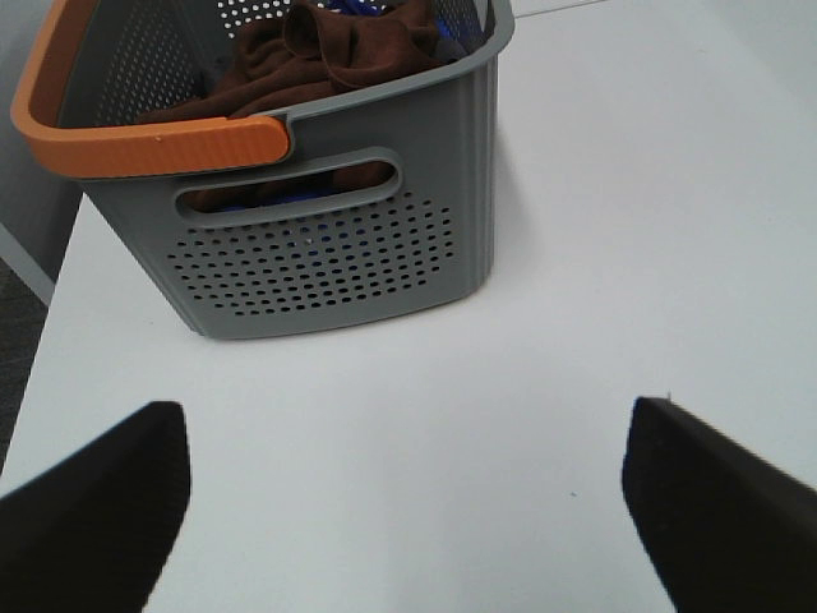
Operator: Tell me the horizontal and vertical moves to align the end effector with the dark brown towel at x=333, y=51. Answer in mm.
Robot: left: 45 and up: 64
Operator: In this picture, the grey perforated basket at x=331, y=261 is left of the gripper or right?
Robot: left
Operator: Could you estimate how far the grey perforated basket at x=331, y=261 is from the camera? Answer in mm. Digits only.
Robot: 386
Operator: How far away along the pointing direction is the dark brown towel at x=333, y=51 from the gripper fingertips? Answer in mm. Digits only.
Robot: 363
